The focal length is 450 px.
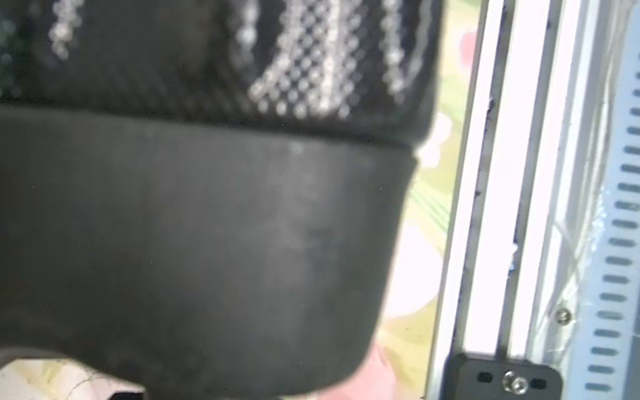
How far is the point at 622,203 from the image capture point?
348 mm

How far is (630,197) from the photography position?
350 mm

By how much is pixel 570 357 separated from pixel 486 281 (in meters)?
0.070

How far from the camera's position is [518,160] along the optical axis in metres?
0.325

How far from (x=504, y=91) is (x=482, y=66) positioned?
20mm

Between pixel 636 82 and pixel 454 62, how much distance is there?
0.118 m

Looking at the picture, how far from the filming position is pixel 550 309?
1.105 ft

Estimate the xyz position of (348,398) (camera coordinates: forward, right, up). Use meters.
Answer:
(0.301, 0.014, -0.116)

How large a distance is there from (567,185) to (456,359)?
12.3 cm

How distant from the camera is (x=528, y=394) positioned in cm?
32.0

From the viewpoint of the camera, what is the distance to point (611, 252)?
0.349 meters

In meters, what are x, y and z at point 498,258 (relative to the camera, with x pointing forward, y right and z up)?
(0.326, 0.104, -0.034)

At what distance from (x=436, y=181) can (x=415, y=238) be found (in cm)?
3.5

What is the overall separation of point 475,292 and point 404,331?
0.051 meters

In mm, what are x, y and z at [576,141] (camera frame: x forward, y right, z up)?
(335, 150, 35)

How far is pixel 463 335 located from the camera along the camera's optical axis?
1.057ft

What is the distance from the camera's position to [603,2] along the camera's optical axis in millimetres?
334

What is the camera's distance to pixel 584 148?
337mm
